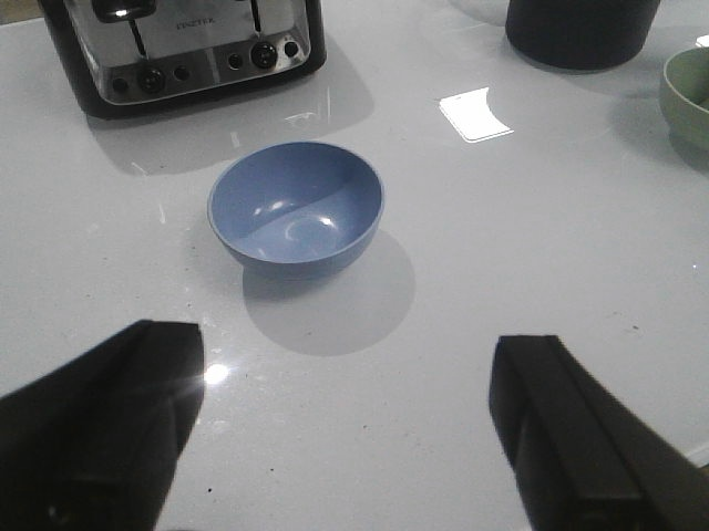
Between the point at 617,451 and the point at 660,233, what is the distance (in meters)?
0.434

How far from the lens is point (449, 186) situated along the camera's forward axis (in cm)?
49.8

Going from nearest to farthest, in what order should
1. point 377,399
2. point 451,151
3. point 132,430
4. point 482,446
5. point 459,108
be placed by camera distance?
1. point 132,430
2. point 482,446
3. point 377,399
4. point 451,151
5. point 459,108

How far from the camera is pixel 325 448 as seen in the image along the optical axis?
0.344m

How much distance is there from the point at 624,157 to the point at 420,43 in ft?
0.931

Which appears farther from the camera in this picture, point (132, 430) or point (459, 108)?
point (459, 108)

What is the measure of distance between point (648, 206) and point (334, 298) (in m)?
0.284

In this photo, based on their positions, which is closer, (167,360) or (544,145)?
(167,360)

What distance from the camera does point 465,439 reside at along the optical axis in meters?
0.345

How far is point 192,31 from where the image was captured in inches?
20.95

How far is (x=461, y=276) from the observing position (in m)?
0.428

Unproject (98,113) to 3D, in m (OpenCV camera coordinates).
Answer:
(-0.261, -0.130, 0.555)

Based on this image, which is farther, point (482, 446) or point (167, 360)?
point (482, 446)

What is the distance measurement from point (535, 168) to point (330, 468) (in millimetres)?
327

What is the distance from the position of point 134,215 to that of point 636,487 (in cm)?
48.0

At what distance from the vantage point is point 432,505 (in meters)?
0.321

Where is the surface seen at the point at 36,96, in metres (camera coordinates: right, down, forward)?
(-0.359, -0.162, 0.617)

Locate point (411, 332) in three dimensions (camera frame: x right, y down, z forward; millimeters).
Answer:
(41, 67, 397)

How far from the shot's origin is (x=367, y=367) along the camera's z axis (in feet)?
1.245

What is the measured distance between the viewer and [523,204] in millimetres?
478

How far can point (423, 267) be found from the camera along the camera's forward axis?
0.436 m

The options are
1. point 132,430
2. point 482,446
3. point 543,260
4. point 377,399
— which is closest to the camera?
point 132,430

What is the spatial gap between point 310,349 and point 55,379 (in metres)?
0.311
